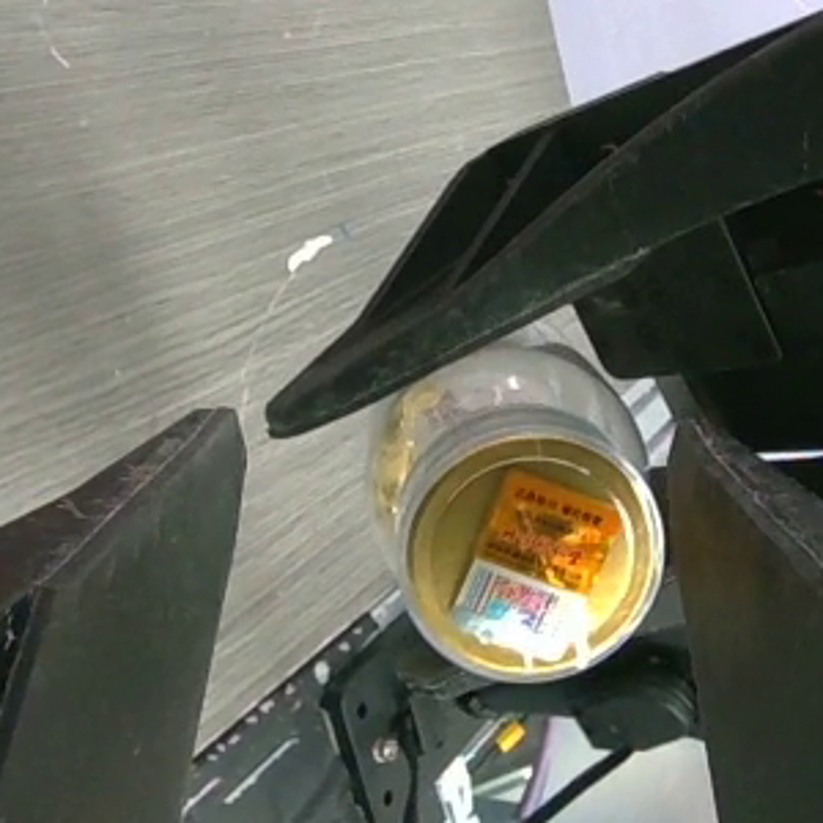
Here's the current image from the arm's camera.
> Compared to 2 centimeters, is the bottle wider?
Yes
